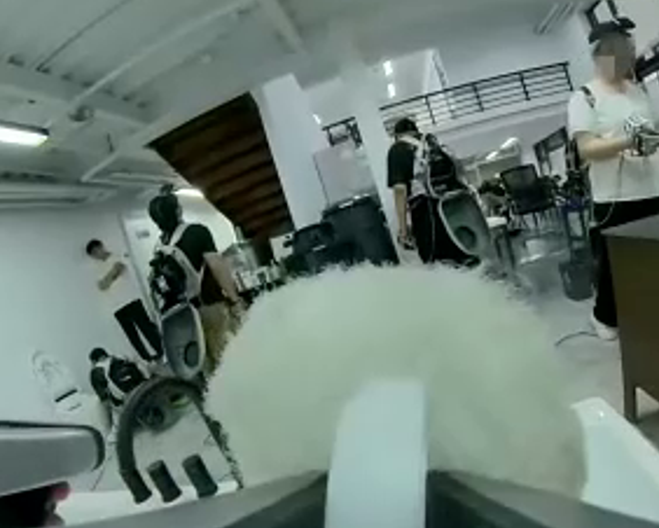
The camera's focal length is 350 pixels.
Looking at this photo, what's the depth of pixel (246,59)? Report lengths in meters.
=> 2.928 meters
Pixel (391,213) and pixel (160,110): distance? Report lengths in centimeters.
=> 238.1 centimeters
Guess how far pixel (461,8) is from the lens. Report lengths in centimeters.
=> 259.3 centimeters
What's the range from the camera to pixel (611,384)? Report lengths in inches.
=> 47.8 inches
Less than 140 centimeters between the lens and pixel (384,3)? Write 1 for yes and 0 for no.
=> 0
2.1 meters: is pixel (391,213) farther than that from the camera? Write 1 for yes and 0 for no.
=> 1
